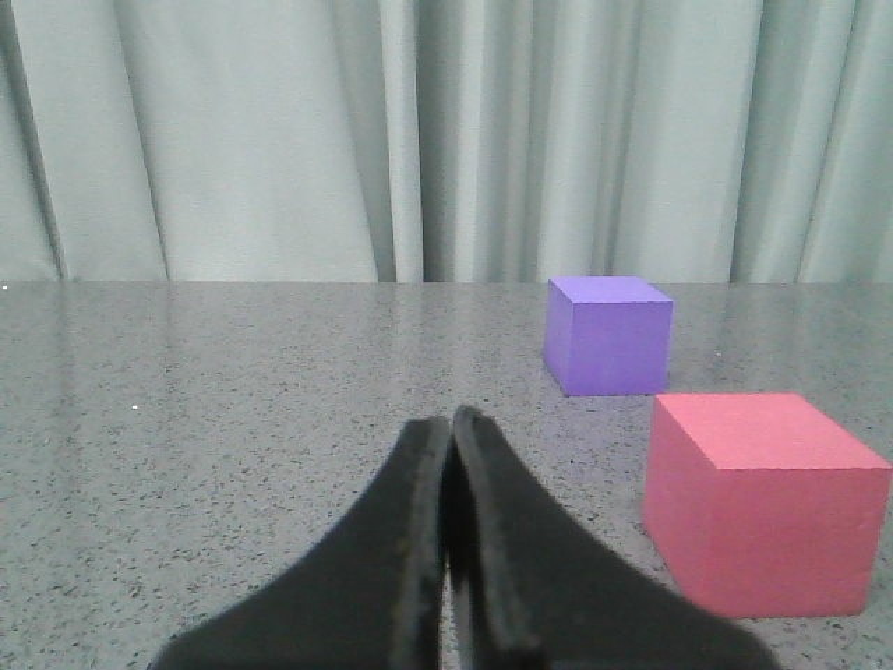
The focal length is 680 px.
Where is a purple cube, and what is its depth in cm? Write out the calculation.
Location: (606, 348)
Opposite edges: (546, 336), (669, 336)
Span in the image = 669 - 546 = 123 px
True span ~ 7.9 cm
Distance = focal length * true span / span in the image = 680 * 7.9 / 123 = 43.7 cm
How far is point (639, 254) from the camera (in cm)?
69.8
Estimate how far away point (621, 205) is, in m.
0.703
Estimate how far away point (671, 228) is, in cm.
68.2
